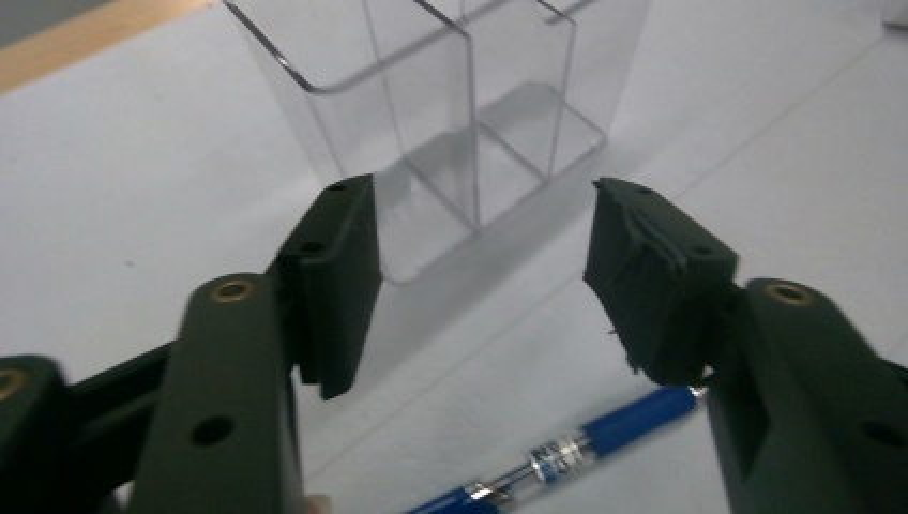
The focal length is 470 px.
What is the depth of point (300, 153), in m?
0.231
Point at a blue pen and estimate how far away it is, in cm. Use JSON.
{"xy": [574, 450], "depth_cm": 14.9}
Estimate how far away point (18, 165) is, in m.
0.240
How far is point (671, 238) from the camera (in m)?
0.085
